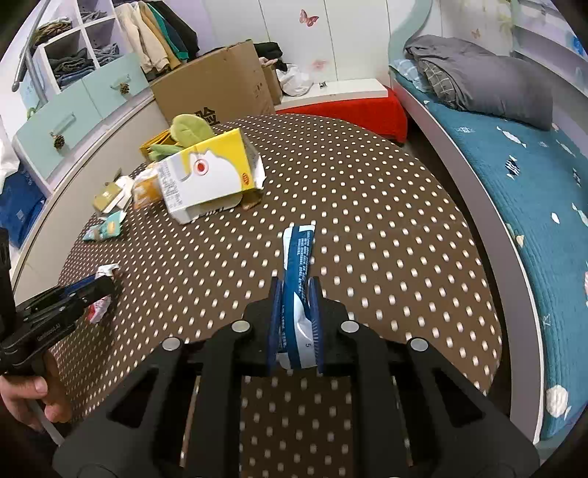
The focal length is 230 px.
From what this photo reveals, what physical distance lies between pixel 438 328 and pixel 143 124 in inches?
44.11

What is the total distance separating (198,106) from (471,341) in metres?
1.092

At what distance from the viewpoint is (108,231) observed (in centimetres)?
21.5

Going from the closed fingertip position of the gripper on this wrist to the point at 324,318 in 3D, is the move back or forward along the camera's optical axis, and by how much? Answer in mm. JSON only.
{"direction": "back", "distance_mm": 45}

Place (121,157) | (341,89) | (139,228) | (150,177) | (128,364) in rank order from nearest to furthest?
(128,364) < (150,177) < (139,228) < (121,157) < (341,89)

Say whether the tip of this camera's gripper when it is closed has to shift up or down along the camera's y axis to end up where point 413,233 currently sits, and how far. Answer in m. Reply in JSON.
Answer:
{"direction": "up", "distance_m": 0.032}

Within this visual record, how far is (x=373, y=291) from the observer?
13.0 cm

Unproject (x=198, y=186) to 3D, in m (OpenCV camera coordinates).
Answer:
(-0.086, -0.036, 0.187)

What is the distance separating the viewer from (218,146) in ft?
0.568

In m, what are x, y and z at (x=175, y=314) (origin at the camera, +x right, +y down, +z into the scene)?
(-0.093, 0.068, 0.148)

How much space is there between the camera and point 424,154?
1.214 metres

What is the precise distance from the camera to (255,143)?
27.9cm

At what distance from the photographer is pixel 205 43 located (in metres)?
1.056

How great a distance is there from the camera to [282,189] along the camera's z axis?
20.6 cm

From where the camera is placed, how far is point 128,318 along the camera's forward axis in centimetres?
15.3

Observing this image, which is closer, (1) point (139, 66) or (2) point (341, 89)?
(1) point (139, 66)

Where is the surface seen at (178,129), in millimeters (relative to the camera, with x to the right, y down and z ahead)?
(-111, -92, 180)

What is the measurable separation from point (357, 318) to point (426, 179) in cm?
13.5

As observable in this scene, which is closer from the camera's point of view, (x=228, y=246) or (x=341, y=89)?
(x=228, y=246)

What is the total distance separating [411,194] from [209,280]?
0.175 meters

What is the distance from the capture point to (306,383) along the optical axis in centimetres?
10.4

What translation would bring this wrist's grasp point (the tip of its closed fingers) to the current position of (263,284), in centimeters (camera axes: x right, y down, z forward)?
(-2.3, 0.3, 2.3)

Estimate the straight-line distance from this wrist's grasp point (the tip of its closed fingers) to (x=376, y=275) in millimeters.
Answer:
51

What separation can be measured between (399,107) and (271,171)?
4.075ft

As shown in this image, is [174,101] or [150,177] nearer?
[150,177]

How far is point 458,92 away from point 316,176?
3.292ft

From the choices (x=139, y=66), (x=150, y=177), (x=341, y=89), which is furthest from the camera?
(x=341, y=89)
